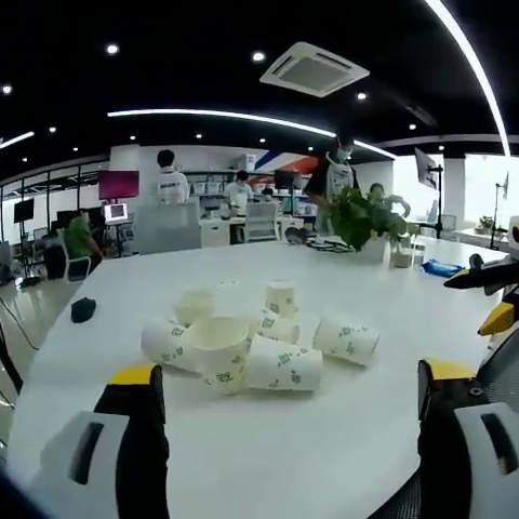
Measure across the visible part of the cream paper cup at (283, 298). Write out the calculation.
True span: about 4.9 cm
Endpoints: (266, 298), (294, 298)
Apparent span = 294 - 266 = 28 px
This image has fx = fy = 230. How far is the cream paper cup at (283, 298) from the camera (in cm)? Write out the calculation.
Depth = focal length * true span / apparent span = 230 * 4.9 / 28 = 40.2 cm
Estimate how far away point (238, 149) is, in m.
5.55
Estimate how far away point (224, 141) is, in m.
5.03
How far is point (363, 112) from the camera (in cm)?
380.2
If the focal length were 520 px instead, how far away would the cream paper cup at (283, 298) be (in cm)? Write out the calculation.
Depth = focal length * true span / apparent span = 520 * 4.9 / 28 = 91.0 cm
